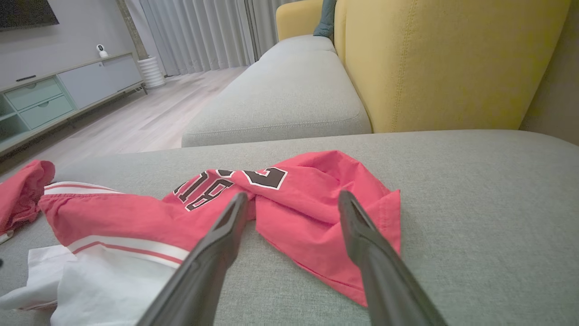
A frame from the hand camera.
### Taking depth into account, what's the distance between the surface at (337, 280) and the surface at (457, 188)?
Roughly 0.193 m.

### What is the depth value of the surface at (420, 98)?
Roughly 0.466 m.

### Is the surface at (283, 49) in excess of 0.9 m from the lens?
Yes.

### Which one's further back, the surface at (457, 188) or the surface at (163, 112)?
The surface at (163, 112) lies farther out.

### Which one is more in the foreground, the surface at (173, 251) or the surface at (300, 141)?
The closer one is the surface at (173, 251).

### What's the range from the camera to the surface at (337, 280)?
The camera is 0.181 m from the surface at (337, 280).

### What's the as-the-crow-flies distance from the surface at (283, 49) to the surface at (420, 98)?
I'd say 1.511 m.

